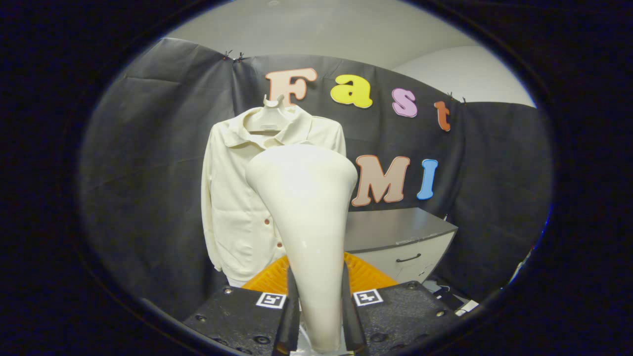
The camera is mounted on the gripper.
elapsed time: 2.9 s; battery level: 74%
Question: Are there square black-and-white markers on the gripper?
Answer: Yes, there are square black-and-white markers on the gripper.

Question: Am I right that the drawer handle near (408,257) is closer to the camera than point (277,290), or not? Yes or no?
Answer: No

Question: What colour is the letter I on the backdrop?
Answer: Light blue.

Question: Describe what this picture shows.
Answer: A fisheye view shows a gripper holding a smooth, pale object that is wide at the top and narrow at the bottom. Behind it, a garment hangs in front of black fabric decorated with large letters. A low cabinet stands to the right, next to the garment.

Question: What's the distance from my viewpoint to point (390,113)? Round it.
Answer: 79 centimeters

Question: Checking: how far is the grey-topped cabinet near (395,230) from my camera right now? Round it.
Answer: 53 centimeters

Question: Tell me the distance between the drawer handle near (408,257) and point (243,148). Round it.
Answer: 68 centimeters

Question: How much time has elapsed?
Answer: The elapsed time is 2.9 s.

